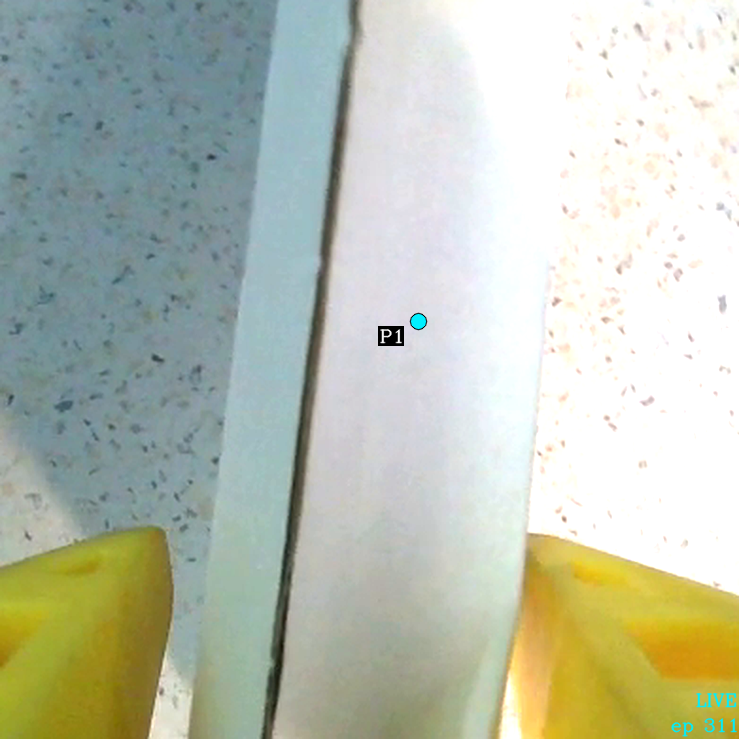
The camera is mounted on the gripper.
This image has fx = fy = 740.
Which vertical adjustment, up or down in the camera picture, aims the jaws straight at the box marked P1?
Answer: up
